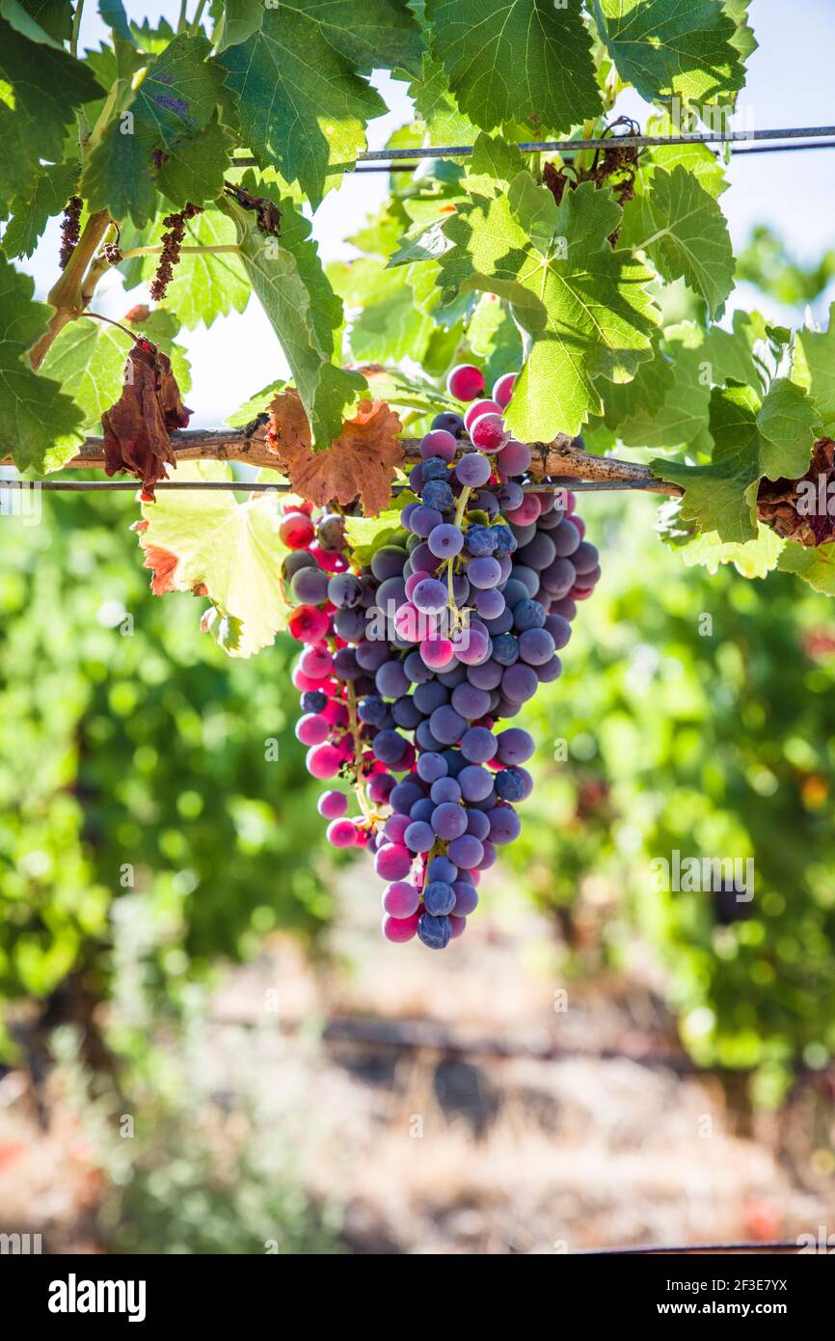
What's the grape bunch seen at (433, 659)'s width? (Unit: m)
Answer: 0.106 m wide.
Set the gripper width for the grape leaf seen at (555, 295): how wide is it? (Unit: m)
Answer: Maybe 0.091 m.
Any idea how wide the brown withered leaf seen at (144, 417) is? (Unit: m)
Answer: 0.032 m
How far do you reckon the brown withered leaf seen at (144, 417) is from the grape leaf seen at (555, 295)? (Unit: m)
Answer: About 0.160 m.
Roughly how long would you say the grape bunch seen at (433, 659) is? (Unit: m)
Answer: Probably 0.228 m.
Could you estimate how far the brown withered leaf seen at (144, 417) is from the camera? (Unit: m)
Answer: Approximately 0.617 m.
